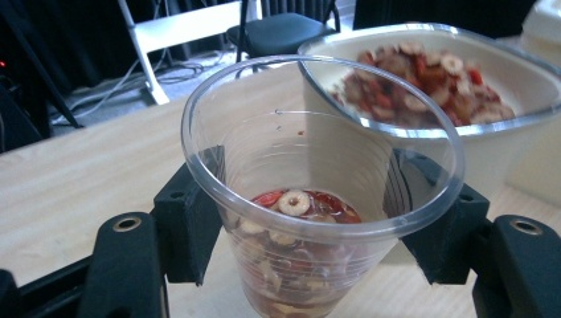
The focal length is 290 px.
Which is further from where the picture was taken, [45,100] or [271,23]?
[45,100]

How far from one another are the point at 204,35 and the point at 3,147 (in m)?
1.16

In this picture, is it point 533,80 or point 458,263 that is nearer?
point 458,263

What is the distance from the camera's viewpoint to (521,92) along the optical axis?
180 mm

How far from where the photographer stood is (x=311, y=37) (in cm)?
108.8

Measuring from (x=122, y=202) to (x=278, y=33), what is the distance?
101.8 cm

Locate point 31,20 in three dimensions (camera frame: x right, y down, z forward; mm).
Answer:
(-1349, -751, 1545)

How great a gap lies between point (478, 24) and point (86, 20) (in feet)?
6.79

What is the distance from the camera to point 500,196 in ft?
0.86

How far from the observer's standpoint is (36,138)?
1.22 meters

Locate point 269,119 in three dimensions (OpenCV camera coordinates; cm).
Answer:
(-0.5, -1.7, 12.6)

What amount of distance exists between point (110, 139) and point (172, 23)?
1519 mm

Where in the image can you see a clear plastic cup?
[311,204]

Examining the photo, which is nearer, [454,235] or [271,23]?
[454,235]

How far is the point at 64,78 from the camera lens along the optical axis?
176.6cm

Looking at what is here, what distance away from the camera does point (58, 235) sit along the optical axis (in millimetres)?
263

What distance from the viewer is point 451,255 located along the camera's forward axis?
7.7cm

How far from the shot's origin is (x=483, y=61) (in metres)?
0.21
